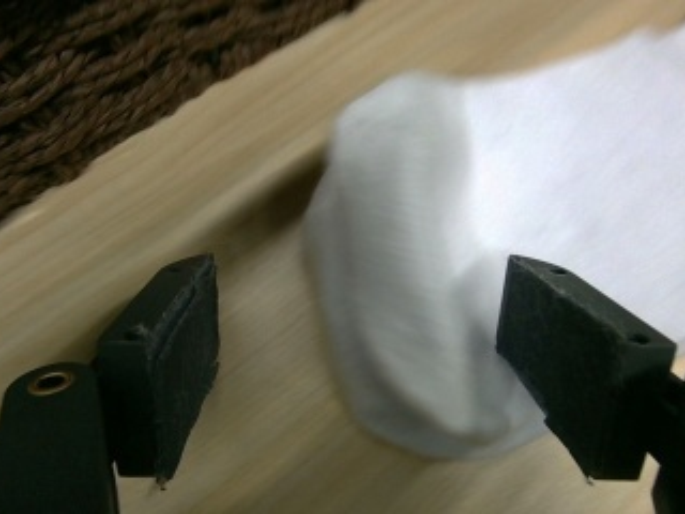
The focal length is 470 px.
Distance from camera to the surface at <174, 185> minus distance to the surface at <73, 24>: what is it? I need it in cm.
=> About 3.0 cm further away.
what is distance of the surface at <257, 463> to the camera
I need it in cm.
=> 10.0 cm or so.
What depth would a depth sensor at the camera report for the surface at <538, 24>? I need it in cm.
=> The surface at <538, 24> sits about 16.0 cm away.
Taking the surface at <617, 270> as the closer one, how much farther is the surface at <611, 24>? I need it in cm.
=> The surface at <611, 24> is farther by 4.2 cm.
